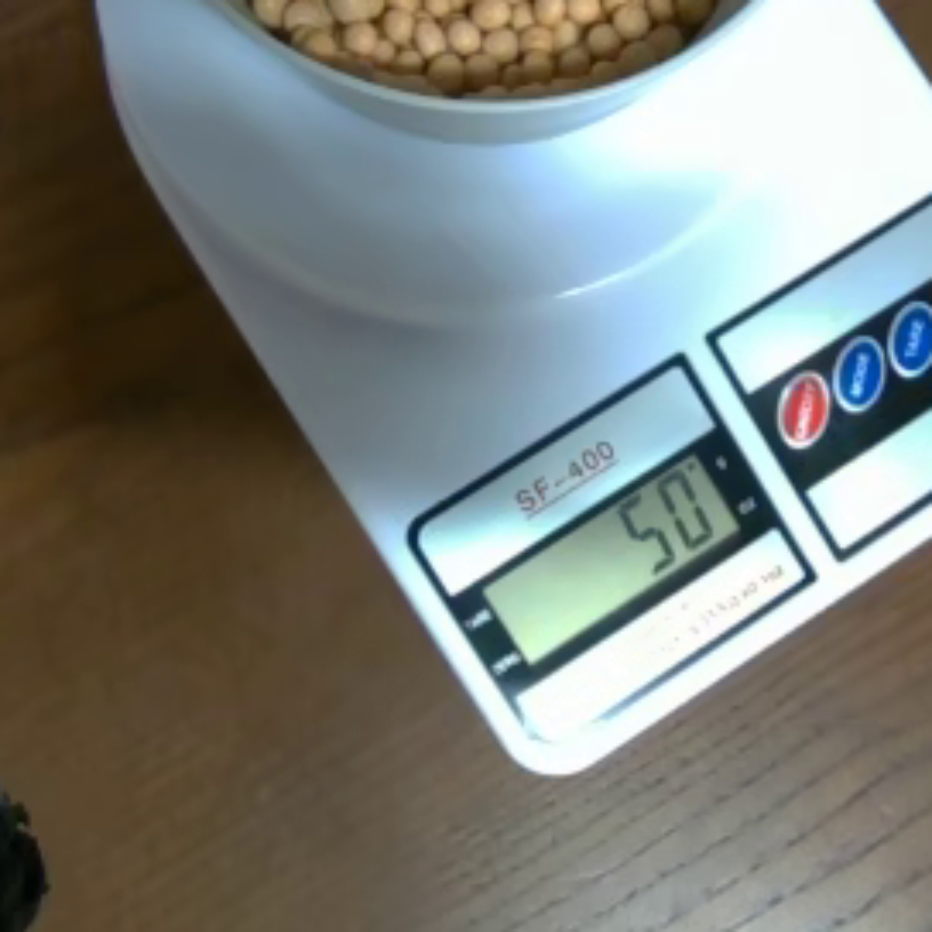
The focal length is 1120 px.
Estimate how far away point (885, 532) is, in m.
0.234
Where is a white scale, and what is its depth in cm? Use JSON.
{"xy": [669, 344], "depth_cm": 22.8}
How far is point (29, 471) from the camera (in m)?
0.236
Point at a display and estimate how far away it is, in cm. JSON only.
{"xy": [663, 525], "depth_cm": 22.7}
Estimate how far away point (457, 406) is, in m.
0.222
